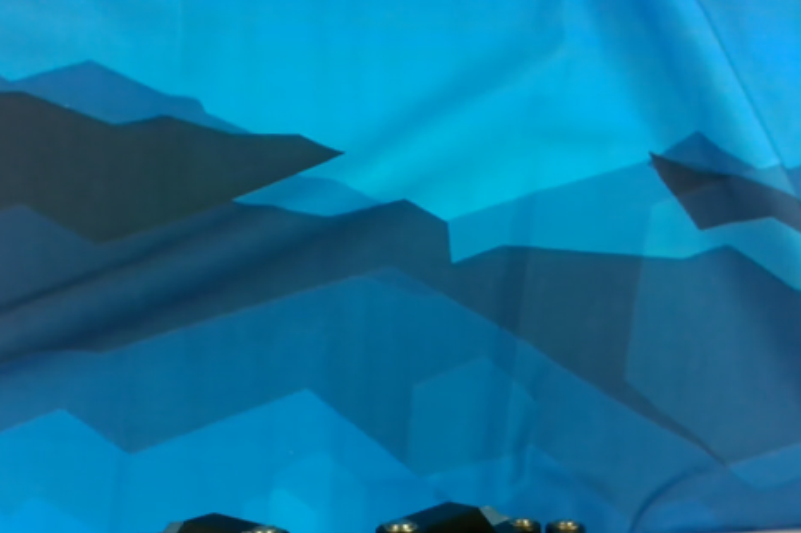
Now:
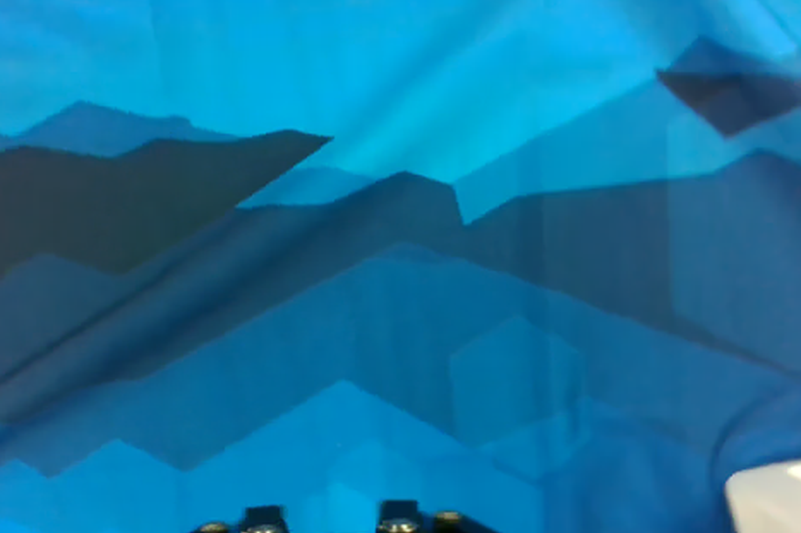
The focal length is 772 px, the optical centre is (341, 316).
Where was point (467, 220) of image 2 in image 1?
[455, 258]
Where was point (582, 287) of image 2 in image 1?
[548, 342]
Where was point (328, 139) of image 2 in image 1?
[338, 153]
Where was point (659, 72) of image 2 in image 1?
[653, 156]
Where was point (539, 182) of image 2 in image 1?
[527, 236]
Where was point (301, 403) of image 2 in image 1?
[261, 405]
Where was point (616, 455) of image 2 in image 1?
[550, 504]
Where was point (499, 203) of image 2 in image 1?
[488, 248]
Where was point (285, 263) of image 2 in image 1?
[271, 265]
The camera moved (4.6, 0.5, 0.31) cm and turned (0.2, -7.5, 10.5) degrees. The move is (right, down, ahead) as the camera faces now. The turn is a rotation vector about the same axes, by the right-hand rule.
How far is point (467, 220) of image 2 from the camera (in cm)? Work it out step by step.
Match in image 1: (455, 258)
Lens distortion: small
With the camera's turn undone = (455, 258) rotated by (-0.2, 7.5, -10.5) degrees = (548, 229)
Parallax in x = 548 - 467 = 81 px
Pixels from centre = 548 - 341 = 207 px
Depth = (focal length * move right - pixels from centre * move ahead) / parallax = (772 * 4.6 - 207 * 0.31) / 81 = (3551.2 - 64.17) / 81 = 3487.03 / 81 = 43.0 cm
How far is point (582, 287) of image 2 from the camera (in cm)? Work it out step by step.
Match in image 1: (548, 342)
Lens distortion: small
With the camera's turn undone = (548, 342) rotated by (-0.2, 7.5, -10.5) degrees = (662, 297)
Parallax in x = 662 - 582 = 80 px
Pixels from centre = 662 - 341 = 321 px
Depth = (focal length * move right - pixels from centre * move ahead) / parallax = (772 * 4.6 - 321 * 0.31) / 80 = (3551.2 - 99.51) / 80 = 3451.69 / 80 = 43.1 cm
